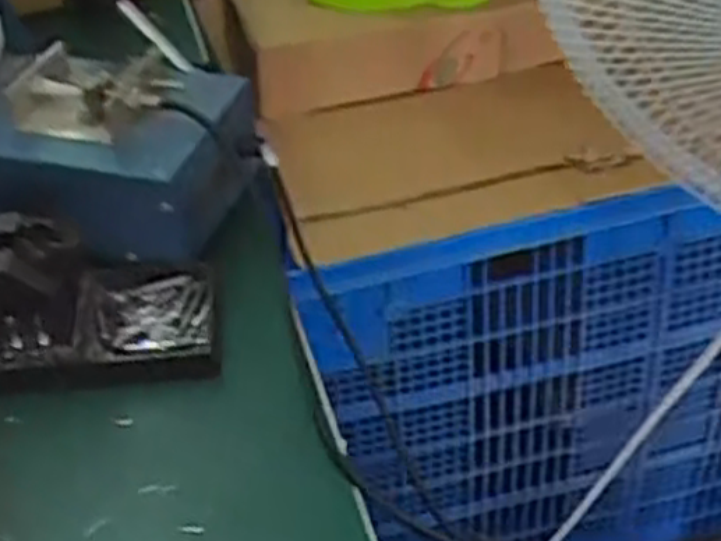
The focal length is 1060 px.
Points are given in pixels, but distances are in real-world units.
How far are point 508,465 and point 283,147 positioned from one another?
1.307 ft

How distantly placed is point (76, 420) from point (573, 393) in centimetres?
66.4

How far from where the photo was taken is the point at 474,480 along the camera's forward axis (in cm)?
109.7

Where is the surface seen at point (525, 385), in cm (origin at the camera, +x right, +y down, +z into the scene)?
(15.9, 11.1, 102.8)

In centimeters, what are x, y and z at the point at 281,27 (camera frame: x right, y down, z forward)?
(-8.0, -24.3, 106.1)

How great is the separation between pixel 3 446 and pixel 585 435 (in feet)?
2.435

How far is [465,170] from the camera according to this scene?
0.937 m

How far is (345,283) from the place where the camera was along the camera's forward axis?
88.8cm

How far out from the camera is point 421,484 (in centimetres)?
108.0

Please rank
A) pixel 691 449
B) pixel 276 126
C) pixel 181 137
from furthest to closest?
pixel 691 449 > pixel 276 126 > pixel 181 137

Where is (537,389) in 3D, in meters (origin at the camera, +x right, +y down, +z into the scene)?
(0.174, 0.117, 1.044)

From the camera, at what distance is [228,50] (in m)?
1.159

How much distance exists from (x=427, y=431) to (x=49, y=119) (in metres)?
0.564

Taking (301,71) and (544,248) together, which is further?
(301,71)

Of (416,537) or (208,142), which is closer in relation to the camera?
(208,142)

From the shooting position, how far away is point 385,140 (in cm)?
101.2

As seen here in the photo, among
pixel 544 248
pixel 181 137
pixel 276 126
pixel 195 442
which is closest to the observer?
pixel 195 442

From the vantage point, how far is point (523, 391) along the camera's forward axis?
1.034 meters

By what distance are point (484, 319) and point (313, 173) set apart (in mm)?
216

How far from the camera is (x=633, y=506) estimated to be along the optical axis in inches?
48.67

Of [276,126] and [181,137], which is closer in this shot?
[181,137]

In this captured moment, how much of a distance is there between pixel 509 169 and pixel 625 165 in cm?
10.2

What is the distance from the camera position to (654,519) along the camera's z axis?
4.124 feet
